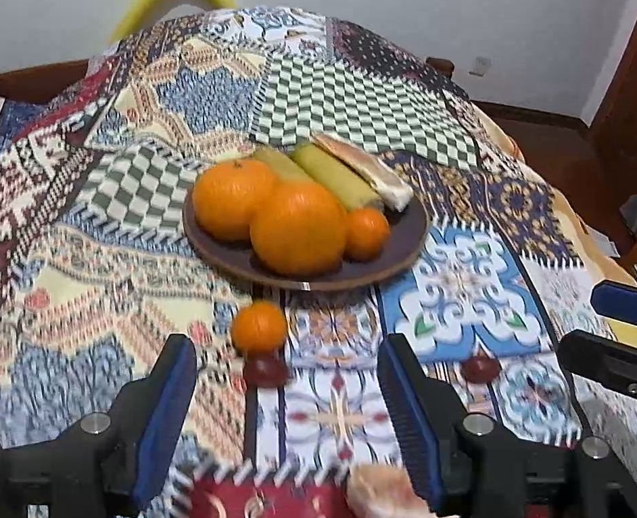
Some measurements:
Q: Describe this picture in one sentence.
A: A dark round plate of oranges and other items sits on a patchwork-patterned cloth, with a small orange and dark red fruits lying nearby and black and blue gripper fingers in the foreground.
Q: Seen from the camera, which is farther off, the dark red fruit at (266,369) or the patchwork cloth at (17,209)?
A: the patchwork cloth
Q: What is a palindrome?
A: A palindrome is a word or phrase that reads the same forwards and backwards, such as "level".
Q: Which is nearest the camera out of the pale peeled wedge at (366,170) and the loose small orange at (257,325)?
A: the loose small orange
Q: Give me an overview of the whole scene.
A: A surface covered with a colourful patchwork-patterned cloth fills most of the view, with a dark plate holding oranges, yellowish-green pieces and a pale, brown-edged item. A small orange and two dark red fruits lie on the cloth in front of the plate, and black gripper fingers with blue pads reach in from the bottom and right. Behind the surface are a pale wall with an outlet and a dark brown floor.
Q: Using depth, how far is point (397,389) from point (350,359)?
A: 0.153 meters
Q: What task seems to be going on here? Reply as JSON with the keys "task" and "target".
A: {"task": "seemingly picking up loose fruit, perhaps to put it on the plate", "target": "possibly the small orange or a dark red fruit near the gripper"}
